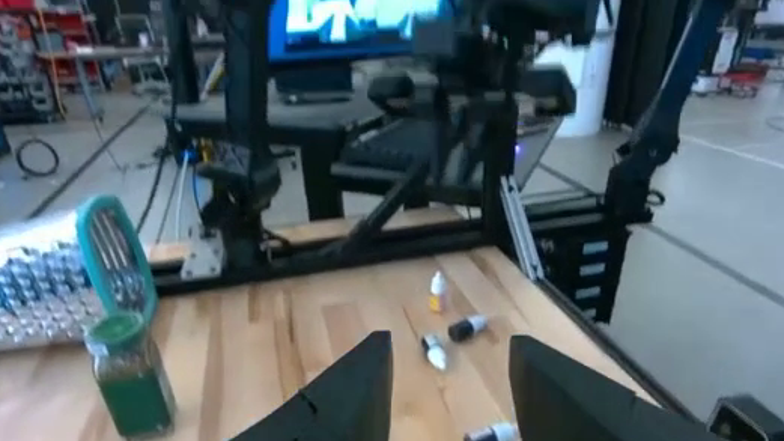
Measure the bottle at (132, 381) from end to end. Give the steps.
Physical size ≈ 11.2 cm
Endpoints: (109, 315), (151, 435)
Size in the image = √((151 − 109)² + (435 − 315)²) = 127 px
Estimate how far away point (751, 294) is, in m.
2.098
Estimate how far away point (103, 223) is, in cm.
51.3
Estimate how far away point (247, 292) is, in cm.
63.3
